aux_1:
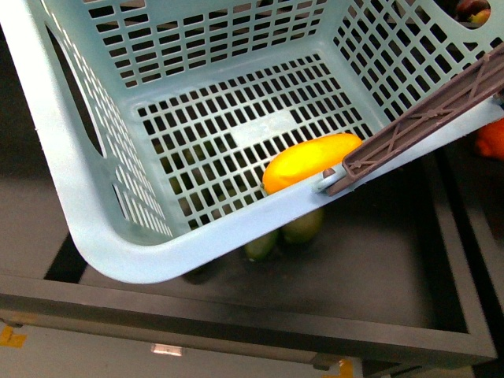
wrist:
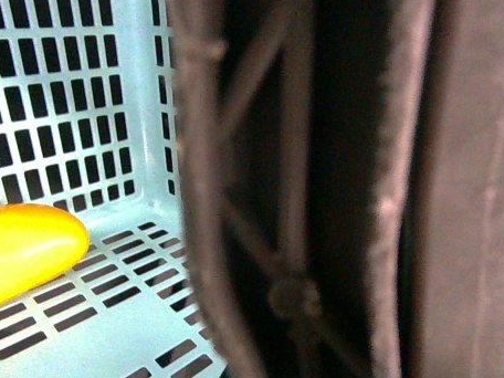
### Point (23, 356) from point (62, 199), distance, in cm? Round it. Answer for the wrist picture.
12 cm

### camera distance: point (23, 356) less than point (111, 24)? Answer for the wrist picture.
yes

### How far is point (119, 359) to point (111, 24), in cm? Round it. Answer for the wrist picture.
They're about 22 cm apart.

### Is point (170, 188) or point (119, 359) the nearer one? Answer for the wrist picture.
Pretty sure it's point (119, 359).

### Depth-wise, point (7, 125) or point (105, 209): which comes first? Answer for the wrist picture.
It looks like point (7, 125) is nearer.

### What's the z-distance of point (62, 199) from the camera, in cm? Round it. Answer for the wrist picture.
About 32 cm.

